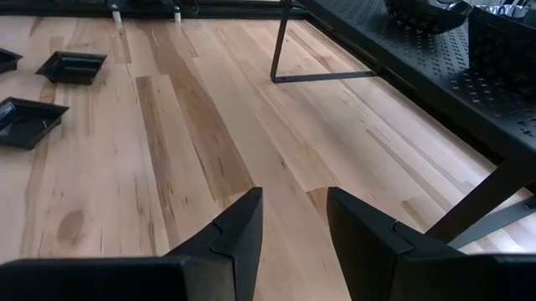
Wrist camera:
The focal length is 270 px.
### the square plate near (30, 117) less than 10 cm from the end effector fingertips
No.

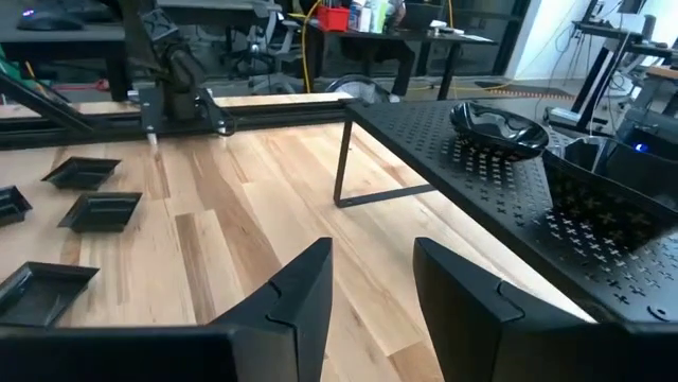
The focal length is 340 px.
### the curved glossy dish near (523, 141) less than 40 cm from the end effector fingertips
Yes.

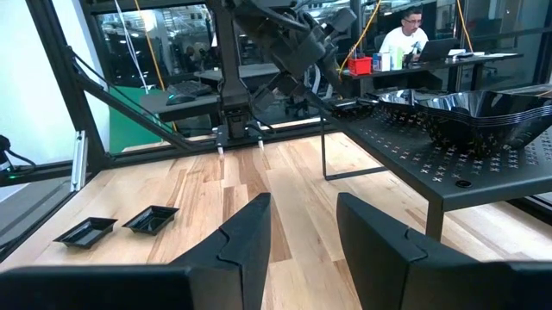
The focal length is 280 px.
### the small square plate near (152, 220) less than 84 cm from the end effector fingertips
Yes.

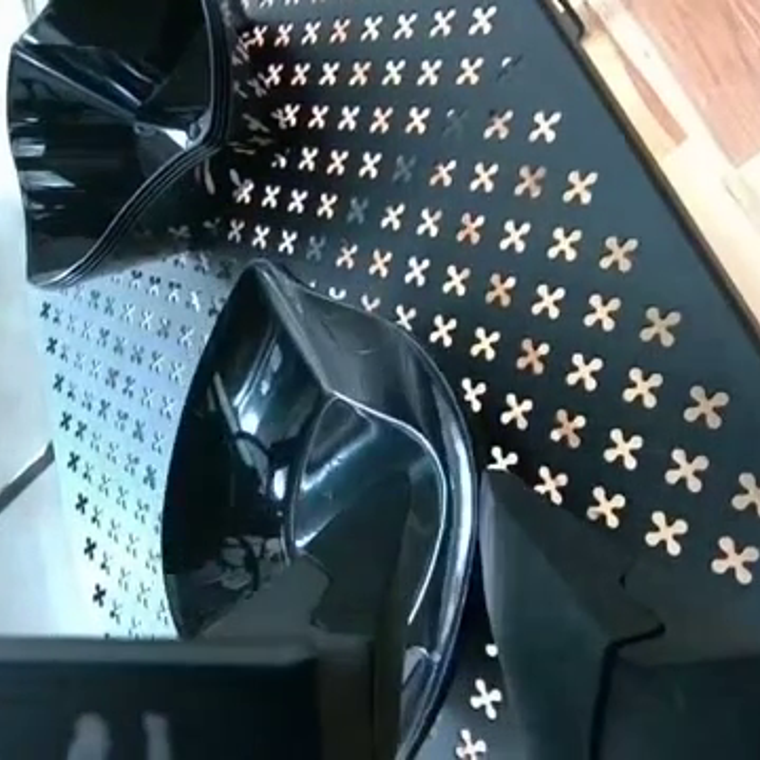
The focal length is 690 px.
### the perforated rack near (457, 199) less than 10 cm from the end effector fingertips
Yes.

